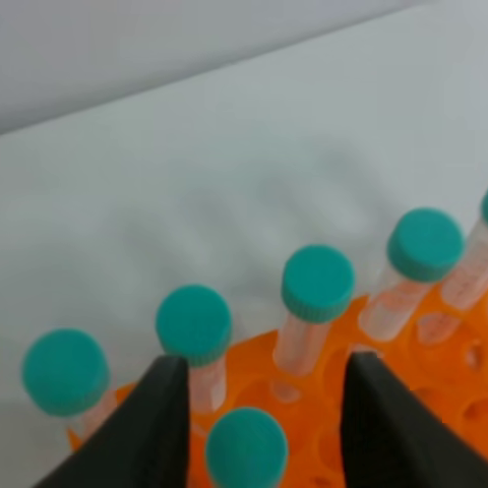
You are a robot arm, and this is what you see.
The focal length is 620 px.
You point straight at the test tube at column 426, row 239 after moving 46 millimeters right and 10 millimeters up.
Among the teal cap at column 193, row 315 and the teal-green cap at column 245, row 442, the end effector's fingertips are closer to the teal-green cap.
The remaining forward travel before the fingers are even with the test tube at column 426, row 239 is 59 millimeters.
